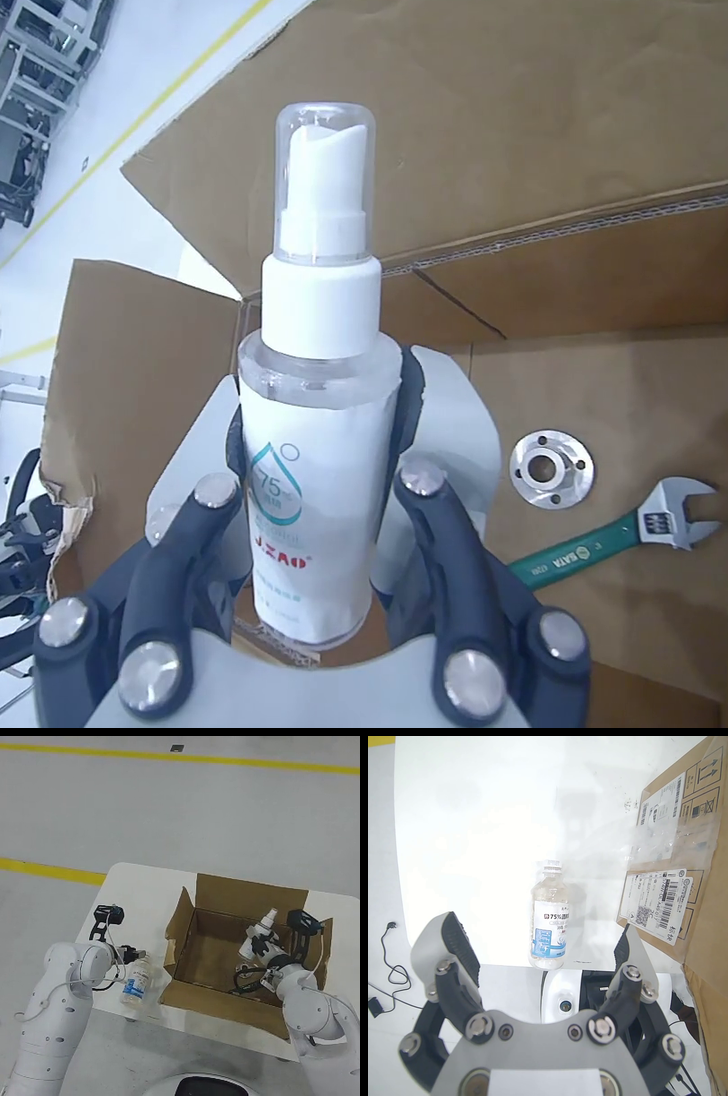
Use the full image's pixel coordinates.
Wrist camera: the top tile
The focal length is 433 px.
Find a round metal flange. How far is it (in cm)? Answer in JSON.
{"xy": [553, 469], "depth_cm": 31.1}
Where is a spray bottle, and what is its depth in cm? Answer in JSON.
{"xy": [314, 467], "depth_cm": 10.1}
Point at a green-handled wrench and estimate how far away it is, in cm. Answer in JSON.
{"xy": [607, 541], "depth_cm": 27.2}
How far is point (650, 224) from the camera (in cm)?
16.8
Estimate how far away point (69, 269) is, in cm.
326.7
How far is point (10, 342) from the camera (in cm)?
399.3
